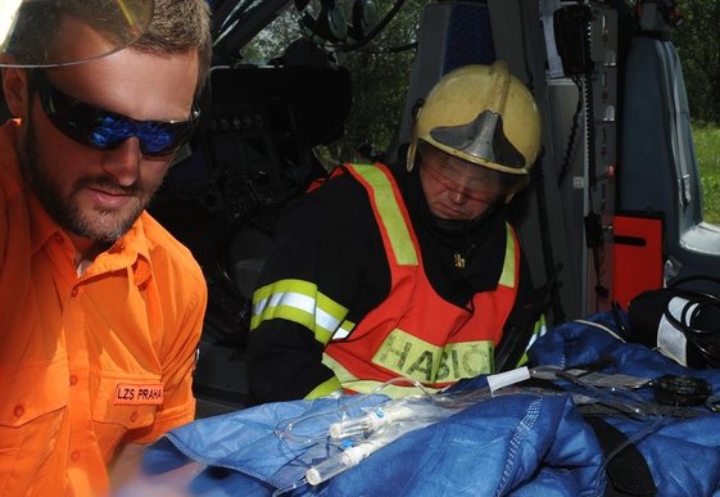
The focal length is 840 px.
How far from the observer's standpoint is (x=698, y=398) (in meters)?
2.05

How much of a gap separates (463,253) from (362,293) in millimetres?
443

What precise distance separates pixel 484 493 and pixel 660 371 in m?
1.13

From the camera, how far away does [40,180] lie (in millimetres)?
1925

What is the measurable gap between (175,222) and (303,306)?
193 cm

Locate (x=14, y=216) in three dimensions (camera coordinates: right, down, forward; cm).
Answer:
(-74, -7, 185)

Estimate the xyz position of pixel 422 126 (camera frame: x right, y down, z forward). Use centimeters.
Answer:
(23, -44, 302)

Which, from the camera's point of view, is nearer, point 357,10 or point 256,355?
point 256,355

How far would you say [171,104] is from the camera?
1.88 m

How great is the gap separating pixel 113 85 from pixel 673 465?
1.39 meters

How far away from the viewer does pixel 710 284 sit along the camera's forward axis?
370 cm

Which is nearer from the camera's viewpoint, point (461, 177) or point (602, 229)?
point (461, 177)

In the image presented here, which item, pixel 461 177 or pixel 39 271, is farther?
pixel 461 177

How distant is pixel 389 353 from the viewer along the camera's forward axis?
285cm

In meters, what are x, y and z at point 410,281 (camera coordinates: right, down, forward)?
(0.17, 0.11, 2.89)

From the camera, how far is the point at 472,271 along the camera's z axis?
121 inches

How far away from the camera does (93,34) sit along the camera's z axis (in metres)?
1.46

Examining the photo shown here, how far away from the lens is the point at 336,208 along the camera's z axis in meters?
2.89

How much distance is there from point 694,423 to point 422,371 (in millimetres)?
1182

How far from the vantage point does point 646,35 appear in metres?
4.06

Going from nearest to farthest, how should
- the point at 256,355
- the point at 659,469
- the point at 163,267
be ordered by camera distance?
the point at 659,469, the point at 163,267, the point at 256,355

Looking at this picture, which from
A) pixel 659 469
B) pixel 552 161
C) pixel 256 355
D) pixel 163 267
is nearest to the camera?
pixel 659 469

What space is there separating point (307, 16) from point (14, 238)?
254cm
